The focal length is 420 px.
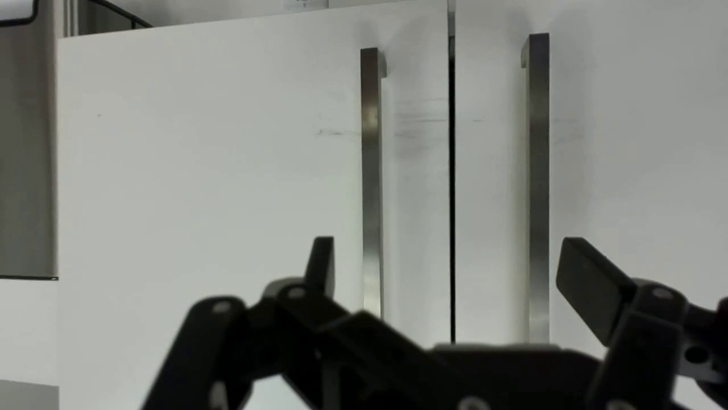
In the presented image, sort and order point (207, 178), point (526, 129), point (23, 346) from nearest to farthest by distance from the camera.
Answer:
1. point (526, 129)
2. point (207, 178)
3. point (23, 346)

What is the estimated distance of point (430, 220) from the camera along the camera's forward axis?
1.006ft

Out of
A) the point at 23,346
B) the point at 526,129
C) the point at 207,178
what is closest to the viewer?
the point at 526,129

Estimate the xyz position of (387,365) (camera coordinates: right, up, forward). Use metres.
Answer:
(0.004, -0.031, 0.082)

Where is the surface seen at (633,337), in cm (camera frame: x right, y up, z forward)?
(5.8, -2.8, 9.0)

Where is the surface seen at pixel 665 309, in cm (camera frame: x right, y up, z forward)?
(7.7, -2.6, 10.7)

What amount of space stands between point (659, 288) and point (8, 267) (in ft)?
2.293

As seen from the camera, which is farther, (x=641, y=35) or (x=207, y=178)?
(x=207, y=178)

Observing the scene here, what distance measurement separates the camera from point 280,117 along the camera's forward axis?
33.5 cm

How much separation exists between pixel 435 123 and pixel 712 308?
0.713 feet

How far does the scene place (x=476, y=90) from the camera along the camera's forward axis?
298 millimetres

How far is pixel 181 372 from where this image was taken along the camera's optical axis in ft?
0.282

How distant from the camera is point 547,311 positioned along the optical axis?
261 millimetres

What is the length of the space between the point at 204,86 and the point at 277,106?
0.229 feet

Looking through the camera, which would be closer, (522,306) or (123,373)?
(522,306)

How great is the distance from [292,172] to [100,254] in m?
0.200

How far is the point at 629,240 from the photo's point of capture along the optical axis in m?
0.279

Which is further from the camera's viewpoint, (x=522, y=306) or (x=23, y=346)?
(x=23, y=346)

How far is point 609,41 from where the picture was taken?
280mm

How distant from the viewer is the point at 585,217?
11.21 inches

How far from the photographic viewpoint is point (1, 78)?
20.98 inches

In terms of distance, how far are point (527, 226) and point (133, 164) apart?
328mm

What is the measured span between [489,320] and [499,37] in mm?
200
